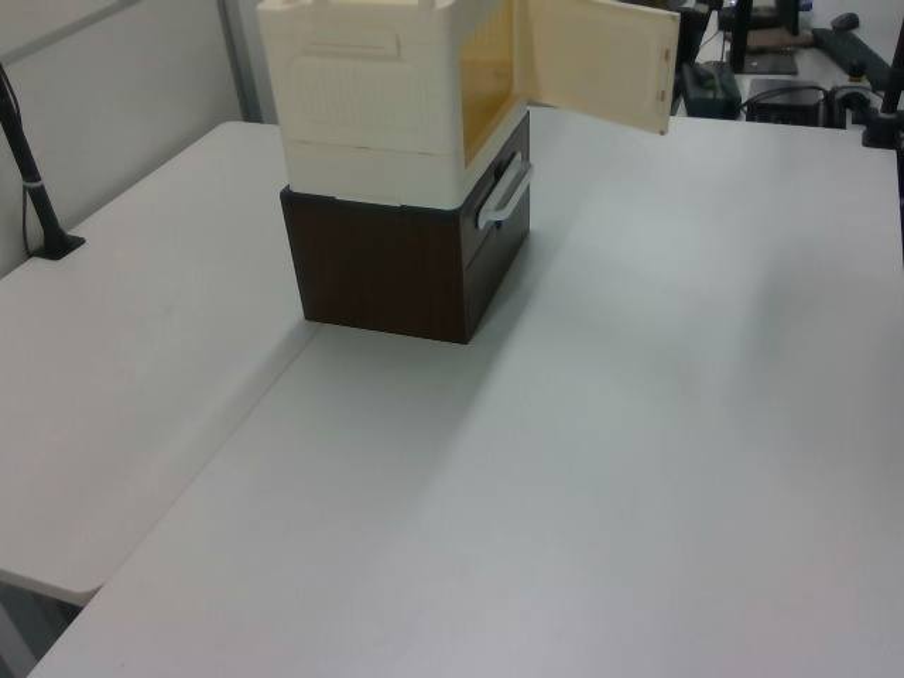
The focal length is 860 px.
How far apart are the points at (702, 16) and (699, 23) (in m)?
0.010
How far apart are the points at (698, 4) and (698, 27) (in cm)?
2.7
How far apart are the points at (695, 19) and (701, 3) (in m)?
0.020
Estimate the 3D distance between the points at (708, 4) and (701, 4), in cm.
0.9
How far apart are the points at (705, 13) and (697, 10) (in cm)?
1.4
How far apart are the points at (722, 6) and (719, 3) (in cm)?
0.5
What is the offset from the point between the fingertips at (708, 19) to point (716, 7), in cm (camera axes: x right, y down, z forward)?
2.0, -2.6, 2.9
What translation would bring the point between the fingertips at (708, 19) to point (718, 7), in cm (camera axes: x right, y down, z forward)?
2.2, -2.6, 2.8
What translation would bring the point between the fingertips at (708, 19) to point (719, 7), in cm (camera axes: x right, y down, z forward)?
2.3, -2.5, 2.7
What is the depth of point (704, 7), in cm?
108.2
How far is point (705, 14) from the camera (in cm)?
108.0
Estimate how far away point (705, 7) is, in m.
1.082
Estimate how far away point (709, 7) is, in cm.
107.3
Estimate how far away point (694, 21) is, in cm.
109.8
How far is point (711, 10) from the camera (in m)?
1.081
